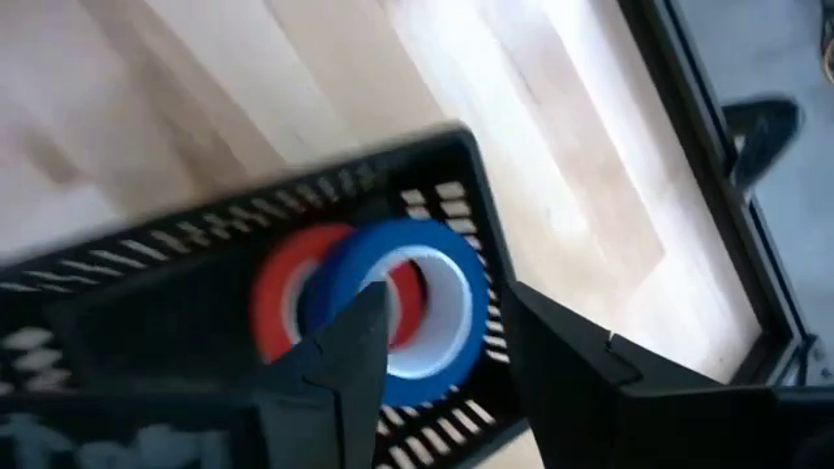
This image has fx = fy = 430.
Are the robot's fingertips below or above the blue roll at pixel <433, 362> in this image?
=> above
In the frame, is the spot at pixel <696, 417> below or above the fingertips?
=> below
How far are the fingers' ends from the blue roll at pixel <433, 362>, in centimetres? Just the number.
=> 4.1
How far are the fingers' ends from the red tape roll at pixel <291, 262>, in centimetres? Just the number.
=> 6.4
